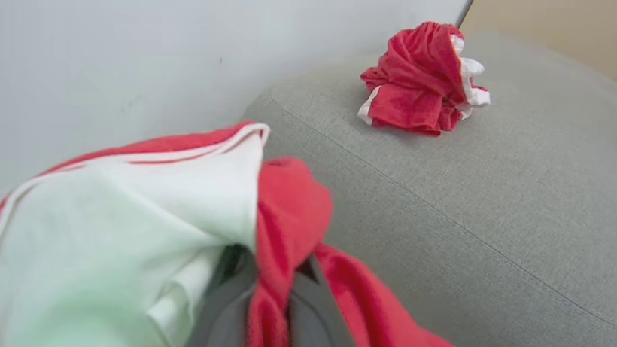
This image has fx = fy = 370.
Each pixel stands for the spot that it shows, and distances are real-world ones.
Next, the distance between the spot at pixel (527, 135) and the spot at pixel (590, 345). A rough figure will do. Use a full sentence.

The estimated distance from the spot at pixel (590, 345) to the spot at pixel (527, 135) is 27 centimetres.

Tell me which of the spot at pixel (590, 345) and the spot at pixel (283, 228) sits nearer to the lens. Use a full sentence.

Checking the spot at pixel (590, 345) against the spot at pixel (283, 228), the one with less depth is the spot at pixel (283, 228).

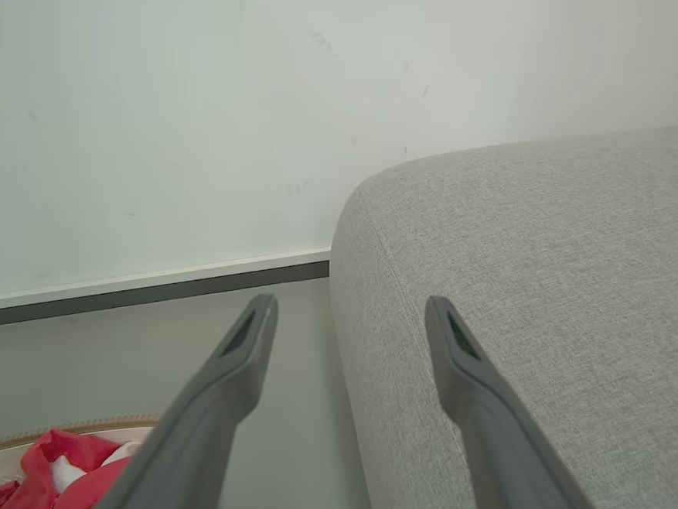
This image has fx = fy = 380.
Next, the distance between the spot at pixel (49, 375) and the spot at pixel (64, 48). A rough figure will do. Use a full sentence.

The estimated distance from the spot at pixel (64, 48) to the spot at pixel (49, 375) is 50 centimetres.

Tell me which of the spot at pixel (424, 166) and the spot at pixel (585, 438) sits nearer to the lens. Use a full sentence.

Checking the spot at pixel (424, 166) against the spot at pixel (585, 438), the one with less depth is the spot at pixel (585, 438).

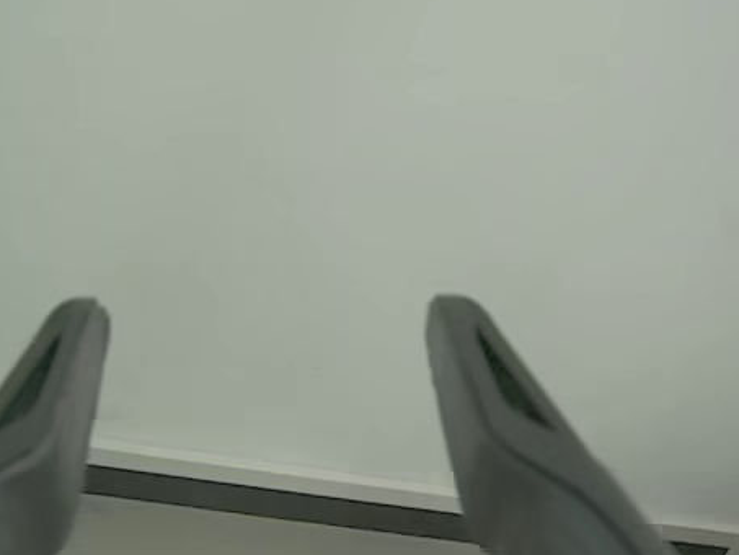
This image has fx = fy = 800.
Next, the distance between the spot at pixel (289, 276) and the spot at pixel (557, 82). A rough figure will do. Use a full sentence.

The estimated distance from the spot at pixel (557, 82) to the spot at pixel (289, 276) is 29 centimetres.

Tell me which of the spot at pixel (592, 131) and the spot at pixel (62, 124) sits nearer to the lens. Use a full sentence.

Checking the spot at pixel (592, 131) against the spot at pixel (62, 124), the one with less depth is the spot at pixel (62, 124).

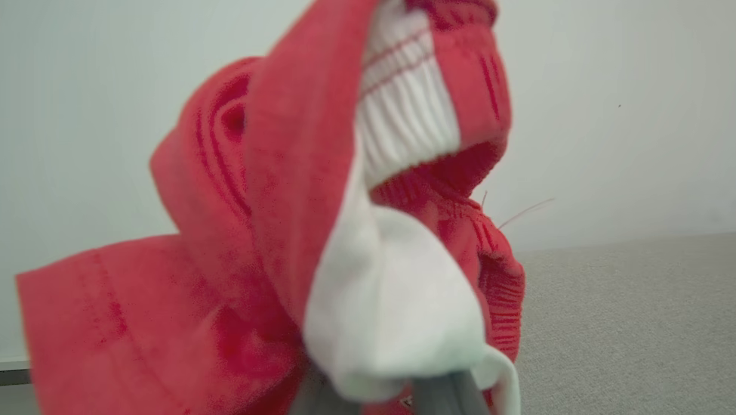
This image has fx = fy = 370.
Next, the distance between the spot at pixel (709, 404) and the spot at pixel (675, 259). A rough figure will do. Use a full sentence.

The estimated distance from the spot at pixel (675, 259) to the spot at pixel (709, 404) is 26 centimetres.

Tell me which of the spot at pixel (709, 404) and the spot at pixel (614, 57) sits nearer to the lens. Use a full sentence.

Checking the spot at pixel (709, 404) against the spot at pixel (614, 57), the one with less depth is the spot at pixel (709, 404).

